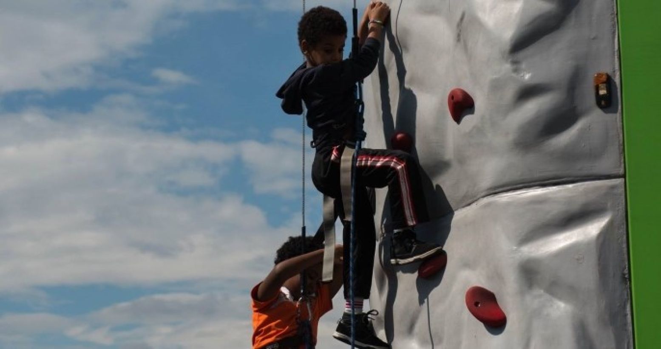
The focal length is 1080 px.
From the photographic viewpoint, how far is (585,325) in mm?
4953

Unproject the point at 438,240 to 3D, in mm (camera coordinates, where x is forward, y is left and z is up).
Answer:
(6086, -606, -373)

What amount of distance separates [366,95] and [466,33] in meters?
1.61

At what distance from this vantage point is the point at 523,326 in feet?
16.9

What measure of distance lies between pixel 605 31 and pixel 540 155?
0.67 m

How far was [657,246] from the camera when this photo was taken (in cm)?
487

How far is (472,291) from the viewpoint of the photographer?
5508 millimetres

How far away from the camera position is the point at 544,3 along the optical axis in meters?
5.36

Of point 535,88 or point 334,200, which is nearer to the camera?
point 535,88

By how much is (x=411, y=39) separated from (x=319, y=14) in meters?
0.72

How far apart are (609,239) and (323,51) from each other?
252 cm

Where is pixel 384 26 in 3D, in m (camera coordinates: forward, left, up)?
(6.89, -0.34, 0.95)

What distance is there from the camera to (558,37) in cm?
531

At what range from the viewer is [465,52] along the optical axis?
582cm

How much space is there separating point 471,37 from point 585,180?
3.50 ft

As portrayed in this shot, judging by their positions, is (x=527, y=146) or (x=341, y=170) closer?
(x=527, y=146)

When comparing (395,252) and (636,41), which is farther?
(395,252)

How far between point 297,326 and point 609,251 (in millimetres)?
3307

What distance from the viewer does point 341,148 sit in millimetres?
6492

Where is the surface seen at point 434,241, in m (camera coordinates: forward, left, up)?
(6.13, -0.59, -0.38)

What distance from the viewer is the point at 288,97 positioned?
6832 mm
